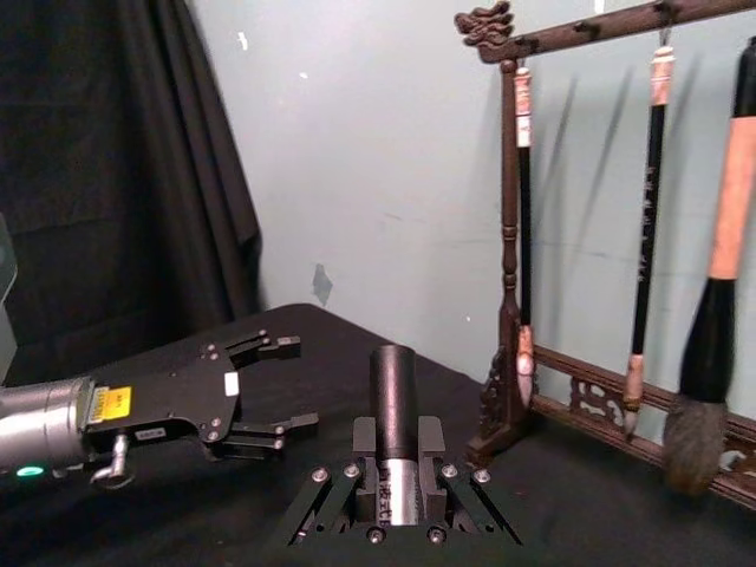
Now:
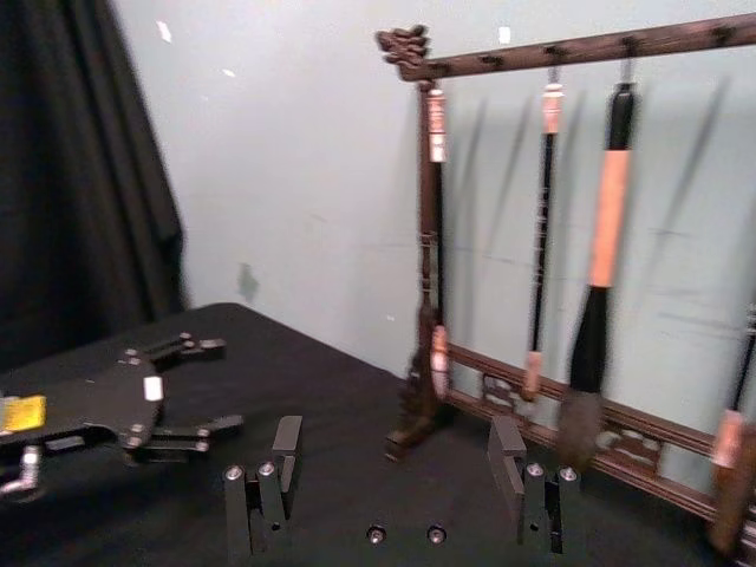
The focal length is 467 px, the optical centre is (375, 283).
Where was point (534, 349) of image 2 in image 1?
[637, 352]
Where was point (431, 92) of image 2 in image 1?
[517, 71]
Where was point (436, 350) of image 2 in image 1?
[522, 352]
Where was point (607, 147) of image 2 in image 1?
[733, 115]
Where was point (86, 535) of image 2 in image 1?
[170, 525]
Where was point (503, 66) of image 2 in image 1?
[601, 35]
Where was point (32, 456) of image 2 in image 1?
[121, 445]
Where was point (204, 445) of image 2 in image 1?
[280, 443]
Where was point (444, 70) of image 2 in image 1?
[531, 46]
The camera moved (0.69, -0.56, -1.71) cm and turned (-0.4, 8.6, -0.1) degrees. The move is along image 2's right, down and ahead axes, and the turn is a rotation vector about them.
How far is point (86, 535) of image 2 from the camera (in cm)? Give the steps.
In image 1: (170, 525)
Lens distortion: small
Corrected for the turn = (170, 525) rotated by (0.4, -8.6, 0.1) degrees = (80, 540)
Disparity in x = 80 − 86 = -6 px, too small to triangulate
Depth ≈ 37.9 cm
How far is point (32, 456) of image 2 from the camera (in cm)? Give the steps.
In image 1: (121, 445)
Lens distortion: small
Corrected for the turn = (121, 445) rotated by (0.4, -8.6, 0.1) degrees = (22, 457)
Disparity in x = 22 − 32 = -10 px
Pixels from centre = 22 − 375 = -353 px
Depth = (focal length × move right − pixels from centre × move ahead) / disparity = (467 × 0.69 − (-353) × (-1.71)) / (-10) = (322.23 − 603.63) / (-10) = -281.4 / (-10) = 28.1 cm
